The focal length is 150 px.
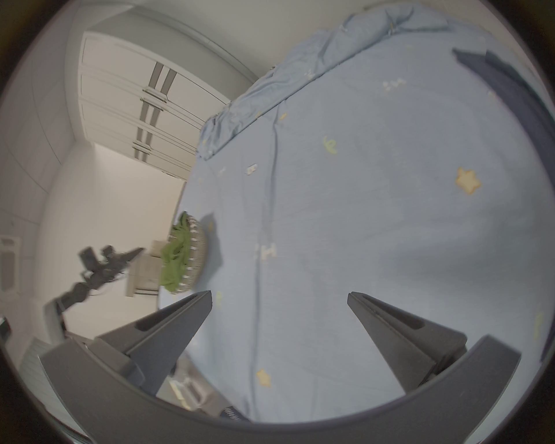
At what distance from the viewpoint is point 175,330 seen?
0.052m

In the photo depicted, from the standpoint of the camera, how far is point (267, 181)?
1.128 feet

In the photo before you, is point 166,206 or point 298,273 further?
point 166,206

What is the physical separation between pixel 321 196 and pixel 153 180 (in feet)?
10.031

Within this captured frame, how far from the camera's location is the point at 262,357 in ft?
0.693

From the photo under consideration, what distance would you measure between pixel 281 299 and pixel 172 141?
1.830 m

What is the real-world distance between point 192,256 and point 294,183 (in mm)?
317

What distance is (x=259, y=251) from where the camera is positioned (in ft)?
0.962

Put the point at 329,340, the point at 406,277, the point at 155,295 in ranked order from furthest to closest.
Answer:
the point at 155,295 > the point at 329,340 > the point at 406,277

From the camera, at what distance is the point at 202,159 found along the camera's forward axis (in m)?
0.914

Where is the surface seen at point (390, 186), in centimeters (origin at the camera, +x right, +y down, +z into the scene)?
(15.2, -4.9, 16.8)

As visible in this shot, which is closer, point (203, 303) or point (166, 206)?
point (203, 303)

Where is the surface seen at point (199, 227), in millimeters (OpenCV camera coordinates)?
(-238, 16, 429)

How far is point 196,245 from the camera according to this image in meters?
0.379

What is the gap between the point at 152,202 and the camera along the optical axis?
2.290 meters

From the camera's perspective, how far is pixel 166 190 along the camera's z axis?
8.060 ft

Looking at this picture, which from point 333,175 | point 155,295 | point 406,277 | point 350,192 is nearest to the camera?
point 406,277

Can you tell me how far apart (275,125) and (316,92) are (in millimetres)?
157

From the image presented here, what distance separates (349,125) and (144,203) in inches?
126.53

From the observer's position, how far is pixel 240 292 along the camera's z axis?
295 mm

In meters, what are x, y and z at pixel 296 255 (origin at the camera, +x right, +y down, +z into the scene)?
(0.032, 0.053, 0.236)

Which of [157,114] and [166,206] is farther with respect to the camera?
[166,206]

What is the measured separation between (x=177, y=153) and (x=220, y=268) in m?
1.764
